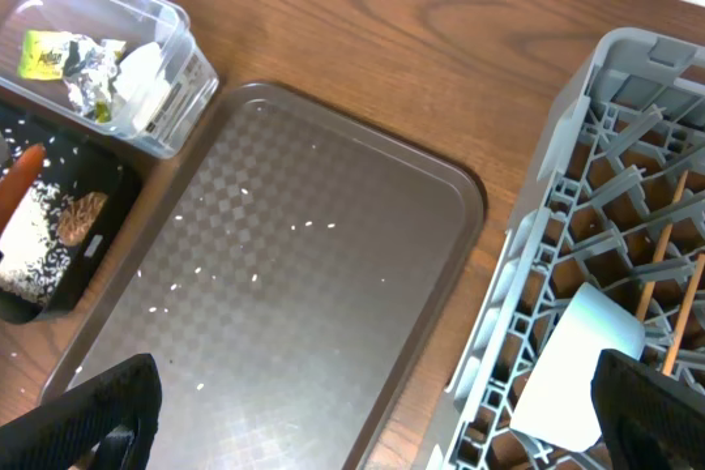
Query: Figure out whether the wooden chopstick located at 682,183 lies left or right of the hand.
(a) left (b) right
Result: (b)
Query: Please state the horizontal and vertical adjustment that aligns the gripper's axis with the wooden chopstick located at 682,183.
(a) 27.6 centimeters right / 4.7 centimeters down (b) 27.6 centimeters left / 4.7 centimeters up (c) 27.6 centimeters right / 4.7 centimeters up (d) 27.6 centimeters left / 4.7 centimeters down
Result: (a)
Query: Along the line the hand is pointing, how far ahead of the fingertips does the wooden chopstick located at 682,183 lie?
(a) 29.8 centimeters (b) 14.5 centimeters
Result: (a)
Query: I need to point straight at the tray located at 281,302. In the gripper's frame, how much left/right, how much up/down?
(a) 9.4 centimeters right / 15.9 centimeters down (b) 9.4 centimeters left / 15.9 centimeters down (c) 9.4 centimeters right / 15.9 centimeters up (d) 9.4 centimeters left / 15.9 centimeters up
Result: (b)
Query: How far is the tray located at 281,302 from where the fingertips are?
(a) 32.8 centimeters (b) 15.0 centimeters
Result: (a)
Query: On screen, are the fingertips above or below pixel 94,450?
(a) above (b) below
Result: (a)
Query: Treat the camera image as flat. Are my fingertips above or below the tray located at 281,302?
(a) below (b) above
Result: (a)
